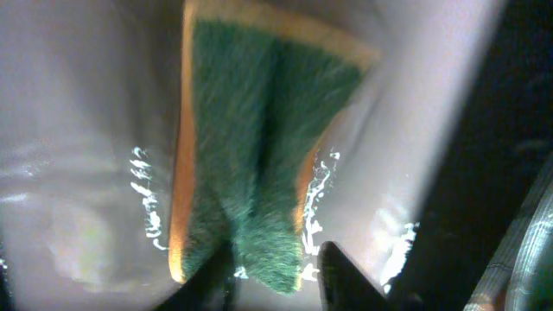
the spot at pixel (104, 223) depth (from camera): 112mm
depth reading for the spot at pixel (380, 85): 107mm
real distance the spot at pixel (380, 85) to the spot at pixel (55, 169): 124mm
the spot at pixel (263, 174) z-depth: 108mm
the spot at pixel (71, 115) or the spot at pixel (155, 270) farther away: the spot at pixel (155, 270)
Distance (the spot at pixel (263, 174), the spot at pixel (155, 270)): 68mm
